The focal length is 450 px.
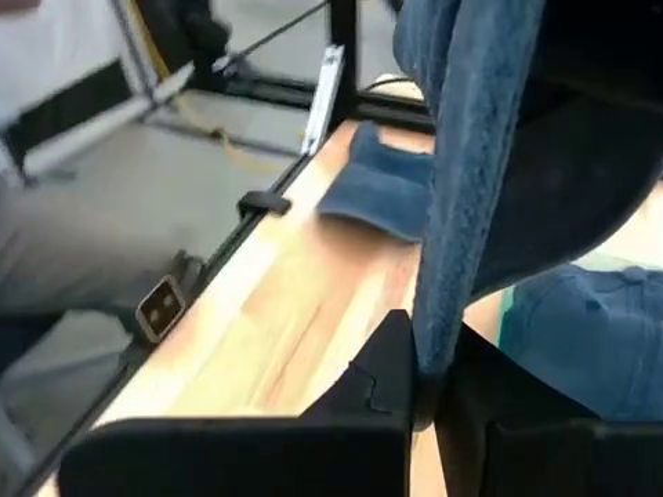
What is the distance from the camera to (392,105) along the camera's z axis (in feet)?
2.275

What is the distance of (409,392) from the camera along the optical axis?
0.215ft

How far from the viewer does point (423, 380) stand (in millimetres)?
80

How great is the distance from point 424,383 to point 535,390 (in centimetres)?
2.2

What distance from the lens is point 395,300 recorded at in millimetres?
428

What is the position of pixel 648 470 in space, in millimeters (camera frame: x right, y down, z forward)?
(25, 17, 32)

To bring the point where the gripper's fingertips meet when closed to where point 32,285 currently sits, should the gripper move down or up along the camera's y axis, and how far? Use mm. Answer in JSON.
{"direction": "down", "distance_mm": 53}

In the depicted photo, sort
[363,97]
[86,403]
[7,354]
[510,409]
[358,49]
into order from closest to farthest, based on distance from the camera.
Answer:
[510,409]
[86,403]
[358,49]
[363,97]
[7,354]

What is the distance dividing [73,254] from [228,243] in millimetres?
599

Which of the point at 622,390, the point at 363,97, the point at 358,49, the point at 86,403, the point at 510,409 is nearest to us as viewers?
the point at 510,409

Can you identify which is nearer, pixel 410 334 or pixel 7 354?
pixel 410 334

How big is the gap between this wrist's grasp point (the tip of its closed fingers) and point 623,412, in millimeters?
223

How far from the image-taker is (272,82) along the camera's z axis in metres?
0.762

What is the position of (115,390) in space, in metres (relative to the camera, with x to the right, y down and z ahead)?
(-0.172, 0.114, 0.372)

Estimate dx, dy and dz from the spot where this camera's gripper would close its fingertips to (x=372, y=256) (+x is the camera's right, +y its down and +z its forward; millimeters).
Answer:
(24, -11, 367)

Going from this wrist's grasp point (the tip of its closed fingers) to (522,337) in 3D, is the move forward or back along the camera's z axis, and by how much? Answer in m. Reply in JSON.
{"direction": "forward", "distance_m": 0.188}

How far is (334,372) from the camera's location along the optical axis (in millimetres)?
373

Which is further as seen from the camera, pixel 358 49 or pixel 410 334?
pixel 358 49

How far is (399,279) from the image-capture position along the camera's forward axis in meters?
0.447

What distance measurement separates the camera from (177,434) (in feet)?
0.116

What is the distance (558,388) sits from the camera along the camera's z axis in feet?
0.882

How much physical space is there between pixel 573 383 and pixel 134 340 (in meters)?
0.340

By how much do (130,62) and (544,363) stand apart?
2718 millimetres

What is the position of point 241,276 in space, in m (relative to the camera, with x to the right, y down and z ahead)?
(-0.090, 0.029, 0.459)

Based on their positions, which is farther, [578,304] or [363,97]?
[363,97]

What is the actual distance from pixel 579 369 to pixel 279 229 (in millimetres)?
338

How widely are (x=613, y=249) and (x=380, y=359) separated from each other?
49.3cm
